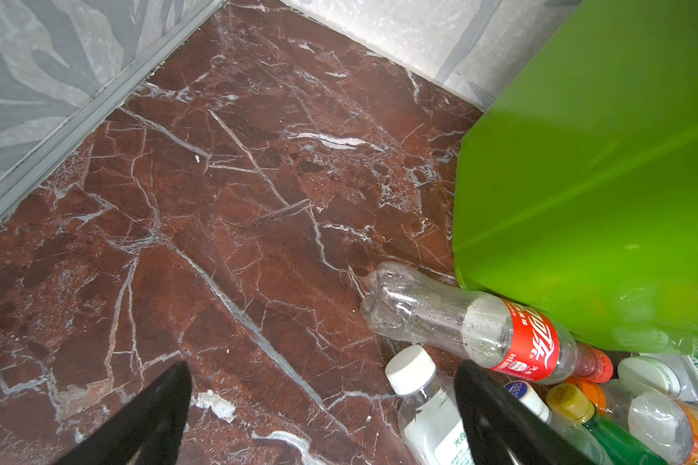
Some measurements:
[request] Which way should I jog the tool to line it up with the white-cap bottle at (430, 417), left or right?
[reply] right
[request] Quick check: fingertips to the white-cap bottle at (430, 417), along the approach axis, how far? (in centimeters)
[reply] approximately 5.9 cm
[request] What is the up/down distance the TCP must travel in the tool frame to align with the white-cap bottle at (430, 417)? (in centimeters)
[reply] down by 12.8 cm
